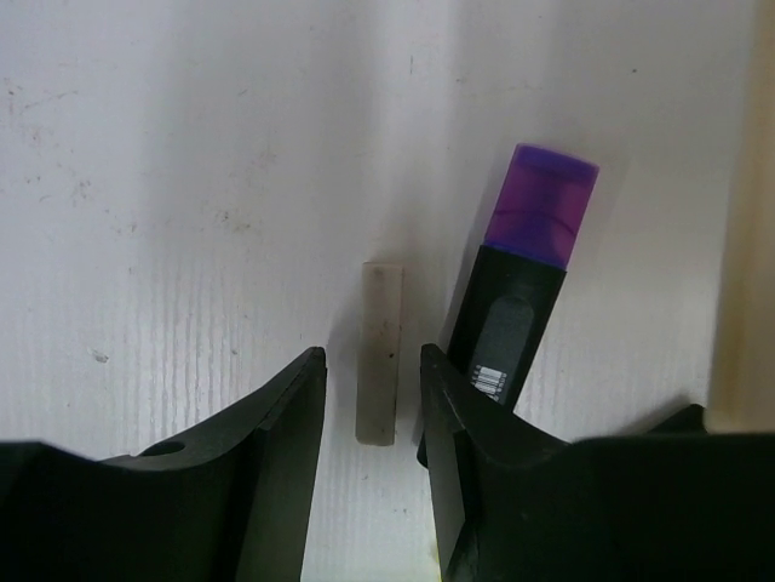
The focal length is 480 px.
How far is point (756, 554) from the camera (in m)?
0.03
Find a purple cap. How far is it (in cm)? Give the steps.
Pixel: (547, 184)
Edge pixels: (524, 256), (558, 153)
Size in the image = √((558 - 524)² + (256 - 153)²) = 108 px
True size ≈ 3.2 cm
Distance = focal length × true size / size in the image = 480 × 3.2 / 108 = 14.2 cm
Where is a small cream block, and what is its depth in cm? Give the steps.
Pixel: (380, 279)
Edge pixels: (374, 444), (383, 263)
Size in the image = √((383 - 374)² + (444 - 263)²) = 181 px
True size ≈ 5.4 cm
Distance = focal length × true size / size in the image = 480 × 5.4 / 181 = 14.3 cm
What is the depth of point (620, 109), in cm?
15.0
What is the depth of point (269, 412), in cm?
9.2
